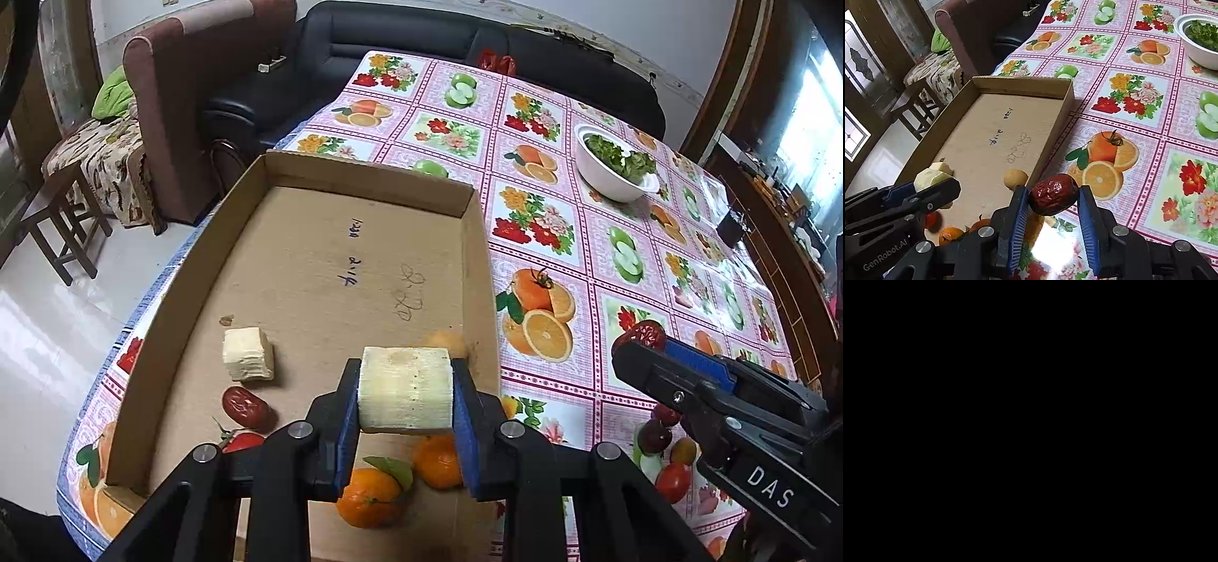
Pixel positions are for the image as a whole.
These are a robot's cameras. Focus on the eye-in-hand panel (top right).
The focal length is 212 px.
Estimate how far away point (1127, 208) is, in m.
0.198
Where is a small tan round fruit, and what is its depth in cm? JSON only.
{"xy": [1015, 176], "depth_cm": 23.0}
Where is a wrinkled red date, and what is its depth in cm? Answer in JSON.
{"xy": [1052, 194], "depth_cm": 11.7}
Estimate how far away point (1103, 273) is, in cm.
6.1
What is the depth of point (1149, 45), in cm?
35.5
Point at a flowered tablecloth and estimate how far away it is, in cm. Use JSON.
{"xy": [1200, 141], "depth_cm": 21.2}
